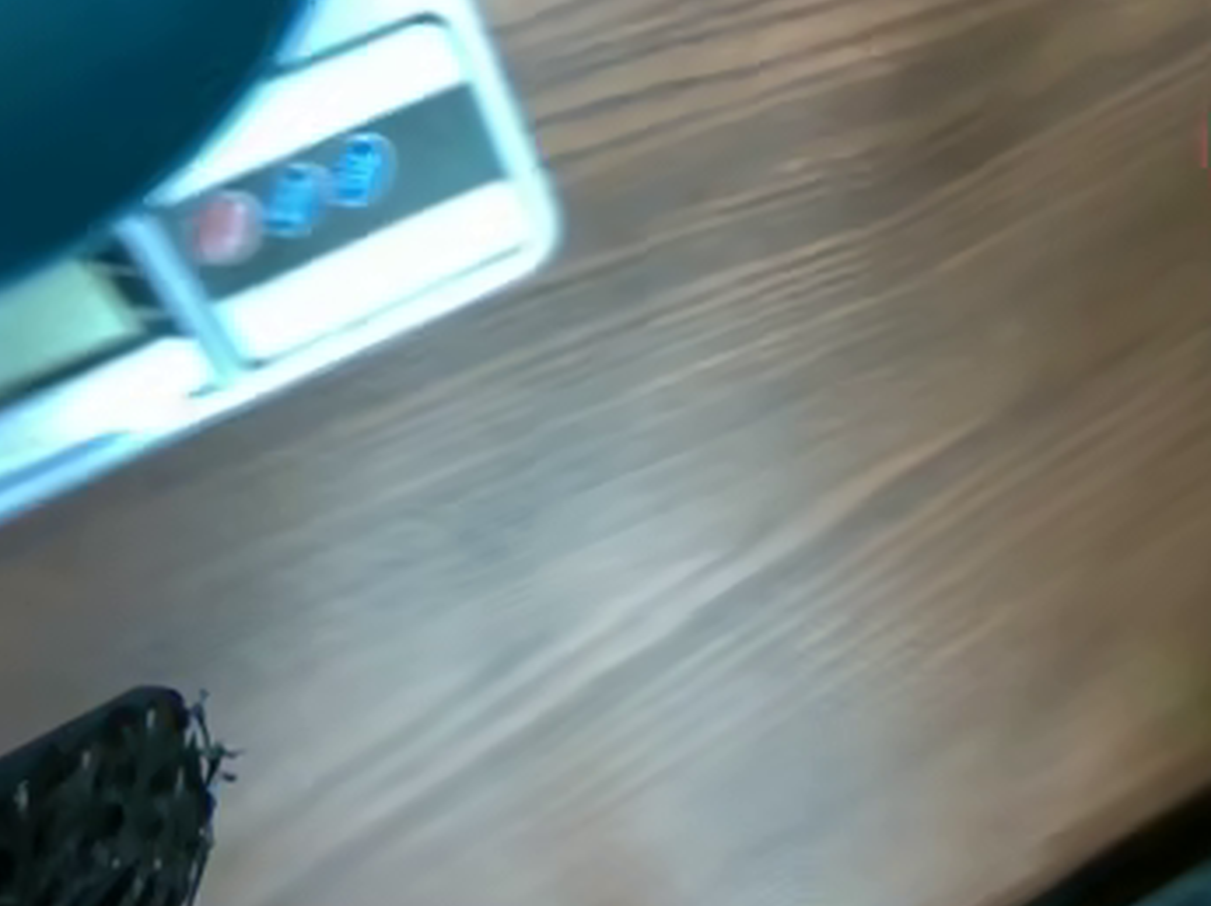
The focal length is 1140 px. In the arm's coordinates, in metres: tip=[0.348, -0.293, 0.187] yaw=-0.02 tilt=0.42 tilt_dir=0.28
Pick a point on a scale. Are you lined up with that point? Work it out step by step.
Scale: at (358, 211)
Going straight down, the gripper lands at: (442, 261)
Gap right in the image ≈ -0.016 m
Gap up in the image ≈ 0.013 m
Image right, in the arm's axes = (cos(yaw), sin(yaw)) = (cos(-0.02), sin(-0.02)) = (1.000, -0.020)
Image up, in the arm's axes = (-sin(yaw), cos(yaw)) = (0.020, 1.000)
Move = gap right * image right + gap up * image up = -0.016 * (1.000, -0.020) + 0.013 * (0.020, 1.000) = (-0.016, 0.013) m
Goal = tip + move = (0.348, -0.293) + (-0.016, 0.013) = (0.332, -0.280) m
Length of the move = sqrt((-0.016)^2 + 0.013^2) = 0.021 m
Lined up (within 0.02 m)? 0.021 >= 0.02, so no
